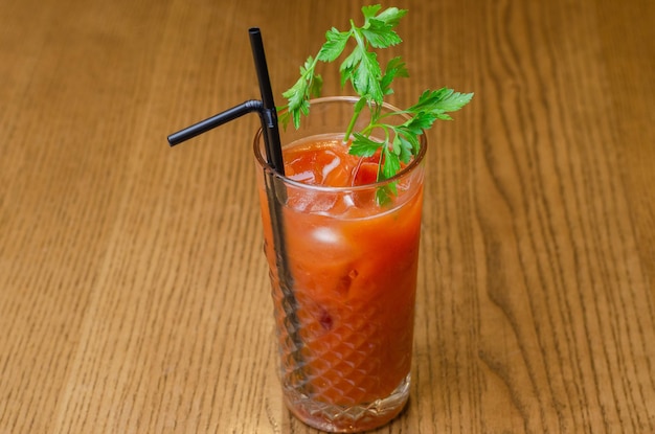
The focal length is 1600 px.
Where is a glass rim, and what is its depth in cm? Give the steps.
Position in the image: (342, 188)
Edges: (256, 157), (426, 151)
Size in pixels = √((426 − 256)² + (157 − 151)²) = 170 px
Actual size ≈ 7.6 cm
Depth = focal length × actual size / size in pixels = 1600 × 7.6 / 170 = 71.5 cm
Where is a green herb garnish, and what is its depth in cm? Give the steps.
Position in the image: (371, 90)
Edges: (325, 33), (418, 153)
Size in pixels = √((418 − 325)² + (153 − 33)²) = 152 px
Actual size ≈ 6.7 cm
Depth = focal length × actual size / size in pixels = 1600 × 6.7 / 152 = 70.5 cm
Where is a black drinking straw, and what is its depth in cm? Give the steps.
Position in the image: (269, 181)
Edges: (250, 30), (303, 379)
Size in pixels = √((303 − 250)² + (379 − 30)²) = 353 px
Actual size ≈ 15.8 cm
Depth = focal length × actual size / size in pixels = 1600 × 15.8 / 353 = 71.6 cm
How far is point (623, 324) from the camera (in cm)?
83.6
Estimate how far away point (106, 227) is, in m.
0.902
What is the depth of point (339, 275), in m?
0.739
